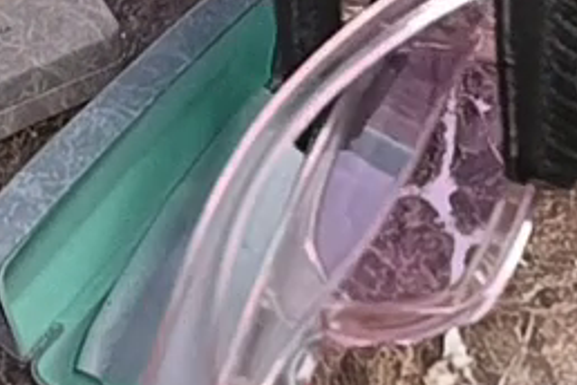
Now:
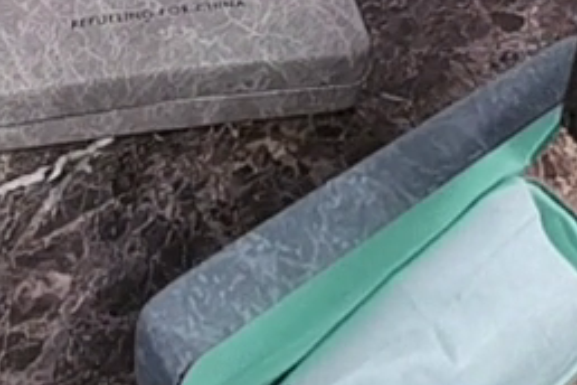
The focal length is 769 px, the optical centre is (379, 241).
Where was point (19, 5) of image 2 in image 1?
out of view
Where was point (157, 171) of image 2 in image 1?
out of view
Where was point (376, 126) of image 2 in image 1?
hidden
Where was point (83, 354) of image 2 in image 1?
out of view
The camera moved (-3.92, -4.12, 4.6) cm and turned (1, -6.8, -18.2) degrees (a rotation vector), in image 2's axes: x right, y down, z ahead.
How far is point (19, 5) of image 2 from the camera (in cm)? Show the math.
Same point in image 1: out of view, so can't triangulate
Depth ≈ 26.4 cm
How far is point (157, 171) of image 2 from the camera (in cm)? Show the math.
Same point in image 1: out of view, so can't triangulate
Depth ≈ 27.4 cm
